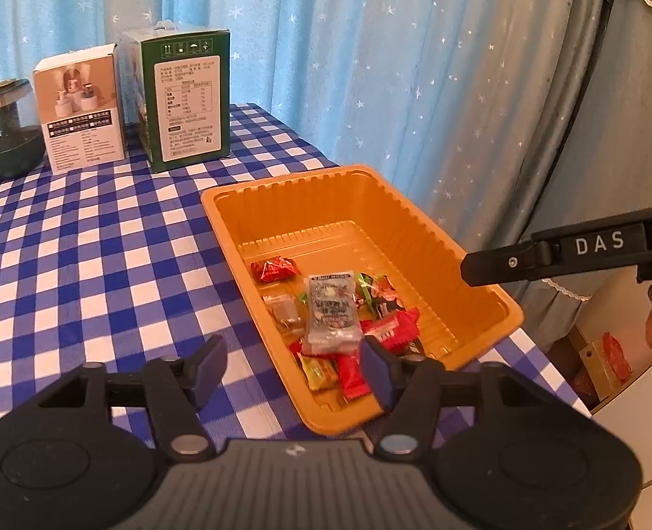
Please report the distance between the lens and the surface at (325, 330). Give it in centimeters. 28.0 cm
Please report the distance between the lens and the surface at (510, 217). Give it in centimeters. 120.4 cm
Please report the distance between the lens and the surface at (267, 430). Give it in centimeters. 25.0 cm
